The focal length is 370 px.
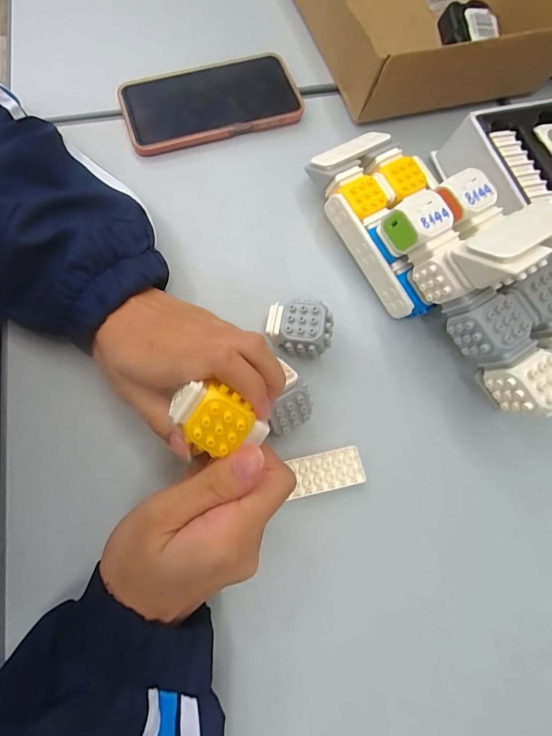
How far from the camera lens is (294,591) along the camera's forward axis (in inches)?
10.57

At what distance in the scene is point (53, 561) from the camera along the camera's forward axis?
25.0 cm

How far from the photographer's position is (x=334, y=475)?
0.905ft

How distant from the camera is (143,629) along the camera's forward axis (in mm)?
200

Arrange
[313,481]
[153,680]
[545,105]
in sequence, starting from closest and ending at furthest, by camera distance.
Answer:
[153,680] → [313,481] → [545,105]

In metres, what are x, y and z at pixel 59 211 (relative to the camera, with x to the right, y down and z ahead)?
(-0.150, -0.109, 0.223)

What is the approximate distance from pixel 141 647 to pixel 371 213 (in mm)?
298

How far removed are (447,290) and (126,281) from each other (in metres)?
0.208

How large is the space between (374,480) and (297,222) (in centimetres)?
21.1

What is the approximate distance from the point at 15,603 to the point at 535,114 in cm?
51.8

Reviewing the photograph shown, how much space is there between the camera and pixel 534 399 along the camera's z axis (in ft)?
0.815

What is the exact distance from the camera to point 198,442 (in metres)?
0.200

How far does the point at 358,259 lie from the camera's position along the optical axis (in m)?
0.296

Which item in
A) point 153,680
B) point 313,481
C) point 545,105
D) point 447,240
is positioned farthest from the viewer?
point 545,105

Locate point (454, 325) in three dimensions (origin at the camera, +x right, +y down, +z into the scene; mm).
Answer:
(114, -33, 262)

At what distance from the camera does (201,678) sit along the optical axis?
8.50 inches

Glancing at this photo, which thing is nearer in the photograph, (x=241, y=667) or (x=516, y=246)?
(x=516, y=246)

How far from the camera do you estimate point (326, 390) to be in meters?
0.293

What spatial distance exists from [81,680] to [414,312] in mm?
285

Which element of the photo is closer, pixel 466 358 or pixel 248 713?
pixel 248 713

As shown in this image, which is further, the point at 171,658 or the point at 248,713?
the point at 248,713

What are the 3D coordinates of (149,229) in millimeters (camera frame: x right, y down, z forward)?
(-97, -108, 259)

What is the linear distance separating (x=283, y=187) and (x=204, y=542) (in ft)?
0.910
